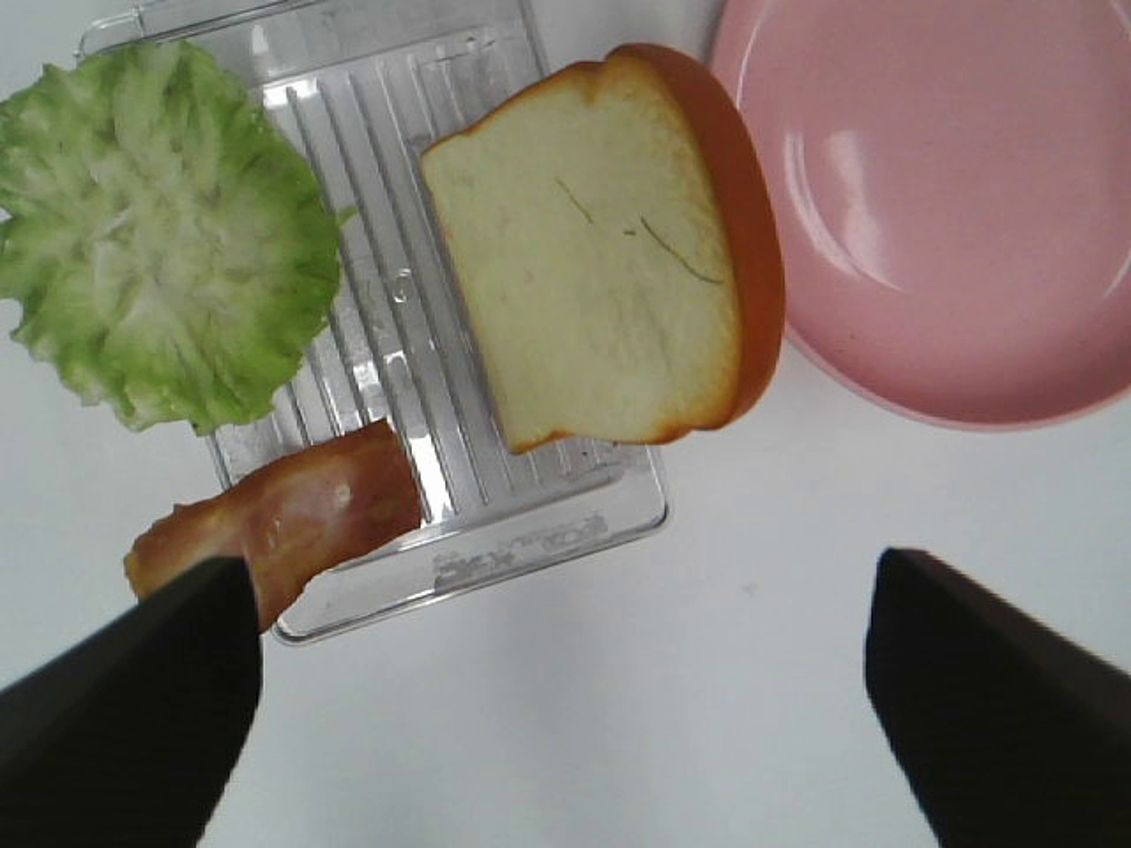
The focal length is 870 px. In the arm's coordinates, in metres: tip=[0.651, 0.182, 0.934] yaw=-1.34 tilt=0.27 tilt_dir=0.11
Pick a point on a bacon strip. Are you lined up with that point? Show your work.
Bacon strip: pixel (320, 507)
Spot straight below the gripper: (535, 432)
Gap right in the picture ≈ -0.075 m
Gap up in the picture ≈ -0.031 m
Picture right, in the arm's axes = (cos(yaw), sin(yaw)) = (cos(-1.34), sin(-1.34)) = (0.229, -0.973)
Picture up, in the arm's axes = (-sin(yaw), cos(yaw)) = (0.973, 0.229)
Move = gap right × picture right + gap up × picture up = -0.075 × (0.229, -0.973) + (-0.031) × (0.973, 0.229) = (-0.047, 0.066) m
Goal = tip + move = (0.651, 0.182) + (-0.047, 0.066) = (0.604, 0.248) m
Distance to move = √((-0.047)² + 0.066²) = 0.081 m
Lined up (within 0.02 m)? 0.081 ≥ 0.02, so no
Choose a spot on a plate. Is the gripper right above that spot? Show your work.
Plate: pixel (944, 140)
Spot straight below the gripper: (535, 432)
Gap right in the picture ≈ 0.150 m
Gap up in the picture ≈ 0.104 m
Picture right, in the arm's axes = (cos(yaw), sin(yaw)) = (cos(-1.34), sin(-1.34)) = (0.229, -0.973)
Picture up, in the arm's axes = (-sin(yaw), cos(yaw)) = (0.973, 0.229)
Move = gap right × picture right + gap up × picture up = 0.150 × (0.229, -0.973) + 0.104 × (0.973, 0.229) = (0.136, -0.122) m
Goal = tip + move = (0.651, 0.182) + (0.136, -0.122) = (0.787, 0.060) m
Distance to move = √(0.136² + (-0.122)²) = 0.183 m
Lined up (within 0.02 m)? 0.183 ≥ 0.02, so no
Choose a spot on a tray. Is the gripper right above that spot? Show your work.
Tray: pixel (363, 80)
Spot straight below the gripper: (535, 432)
Gap right in the picture ≈ -0.062 m
Gap up in the picture ≈ 0.119 m
Picture right, in the arm's axes = (cos(yaw), sin(yaw)) = (cos(-1.34), sin(-1.34)) = (0.229, -0.973)
Picture up, in the arm's axes = (-sin(yaw), cos(yaw)) = (0.973, 0.229)
Move = gap right × picture right + gap up × picture up = -0.062 × (0.229, -0.973) + 0.119 × (0.973, 0.229) = (0.102, 0.088) m
Goal = tip + move = (0.651, 0.182) + (0.102, 0.088) = (0.753, 0.270) m
Distance to move = √(0.102² + 0.088²) = 0.135 m
Lined up (within 0.02 m)? 0.135 ≥ 0.02, so no
